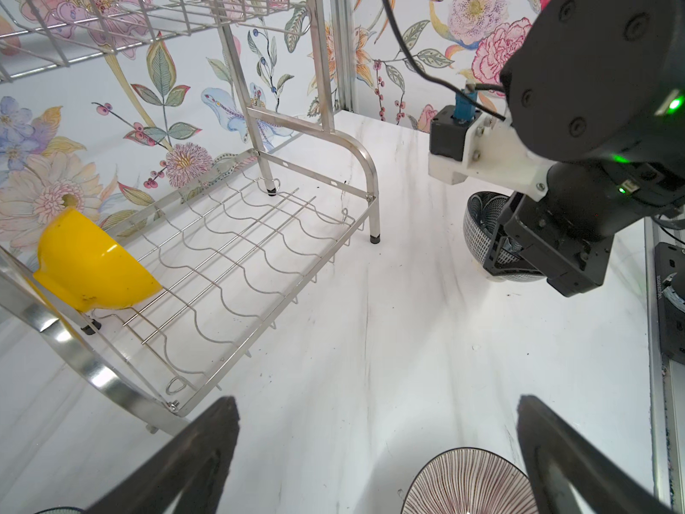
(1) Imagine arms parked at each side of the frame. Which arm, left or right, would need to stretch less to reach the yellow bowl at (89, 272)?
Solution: left
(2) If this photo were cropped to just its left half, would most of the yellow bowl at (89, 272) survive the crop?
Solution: yes
